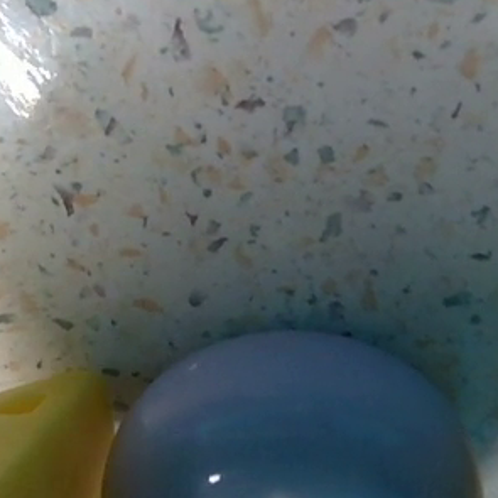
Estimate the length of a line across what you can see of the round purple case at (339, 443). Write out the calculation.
True size: about 4.3 cm
Edge pixels: (115, 443), (470, 443)
Size in the image = 470 - 115 = 355 px
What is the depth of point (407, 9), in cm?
7.0
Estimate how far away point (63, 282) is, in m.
0.09
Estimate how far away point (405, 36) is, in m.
0.07
